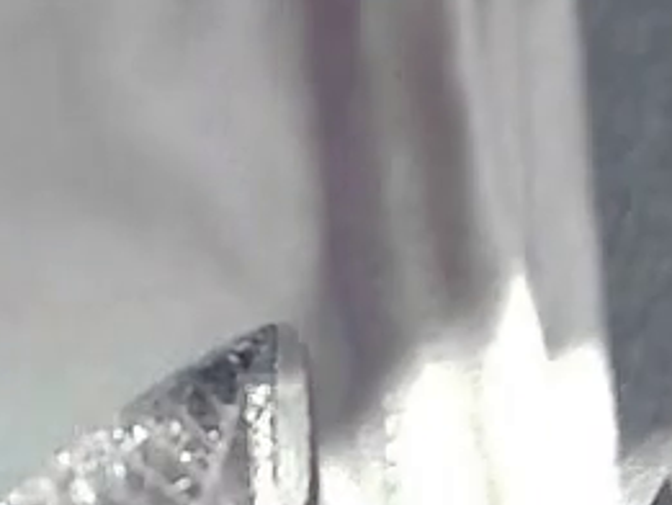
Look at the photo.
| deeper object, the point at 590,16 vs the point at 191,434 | the point at 590,16 |
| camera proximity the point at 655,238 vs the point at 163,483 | the point at 163,483 |
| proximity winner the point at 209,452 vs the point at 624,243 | the point at 209,452 |
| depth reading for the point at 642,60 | 18.3 cm |
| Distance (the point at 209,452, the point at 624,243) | 9.3 cm |
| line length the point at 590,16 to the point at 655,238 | 3.6 cm |
